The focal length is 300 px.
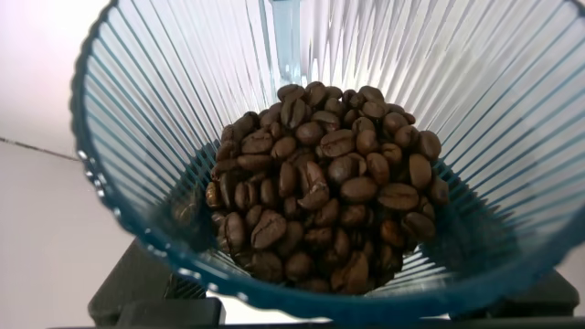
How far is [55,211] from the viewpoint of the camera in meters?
0.380

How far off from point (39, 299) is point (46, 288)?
0.012 meters

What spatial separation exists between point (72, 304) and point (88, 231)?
9.3cm

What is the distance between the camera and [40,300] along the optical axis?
0.321 m

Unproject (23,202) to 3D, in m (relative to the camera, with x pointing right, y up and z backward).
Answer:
(-0.326, -0.048, -0.361)

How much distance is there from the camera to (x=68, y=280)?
0.348 meters

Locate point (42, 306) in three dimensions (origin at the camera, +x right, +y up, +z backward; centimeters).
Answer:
(-26.7, -15.6, -31.9)

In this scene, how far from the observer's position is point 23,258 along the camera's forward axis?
33.1 cm

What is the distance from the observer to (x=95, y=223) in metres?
0.408

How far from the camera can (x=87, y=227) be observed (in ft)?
1.306

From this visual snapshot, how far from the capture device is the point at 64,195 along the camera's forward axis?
400mm

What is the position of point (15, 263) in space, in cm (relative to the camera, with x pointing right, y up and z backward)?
(-30.1, -11.1, -32.4)

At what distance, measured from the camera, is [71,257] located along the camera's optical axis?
0.365 metres

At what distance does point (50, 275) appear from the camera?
13.37 inches
